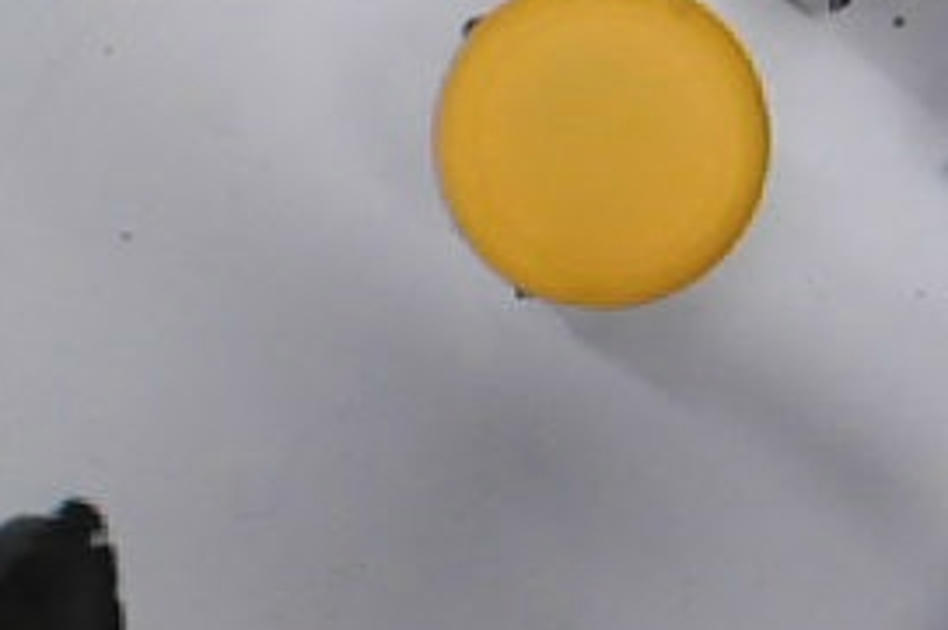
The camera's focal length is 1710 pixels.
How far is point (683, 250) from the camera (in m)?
0.192
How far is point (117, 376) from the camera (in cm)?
26.2
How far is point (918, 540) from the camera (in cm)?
27.0
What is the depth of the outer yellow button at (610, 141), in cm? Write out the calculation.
Physical size ≈ 3.7 cm
Edges: (439, 141), (767, 141)
Size in pixels = 767 - 439 = 328 px
Distance from the camera = focal length × physical size / size in pixels = 1710 × 3.7 / 328 = 19.3 cm
